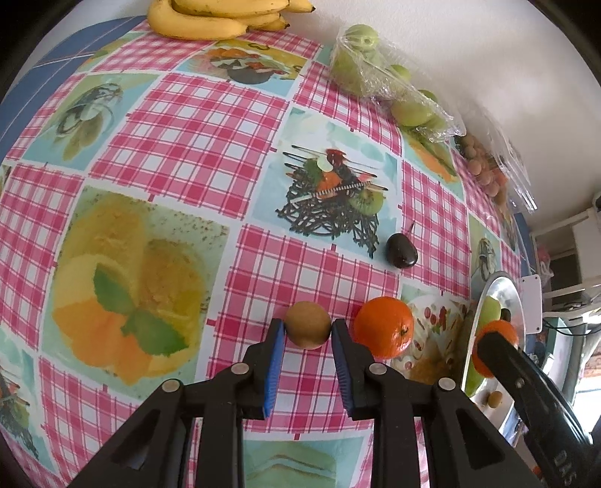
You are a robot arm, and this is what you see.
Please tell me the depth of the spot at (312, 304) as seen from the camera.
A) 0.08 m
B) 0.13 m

B)

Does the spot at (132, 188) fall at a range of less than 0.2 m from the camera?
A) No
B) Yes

B)

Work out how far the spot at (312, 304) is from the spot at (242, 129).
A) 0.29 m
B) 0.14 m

B)

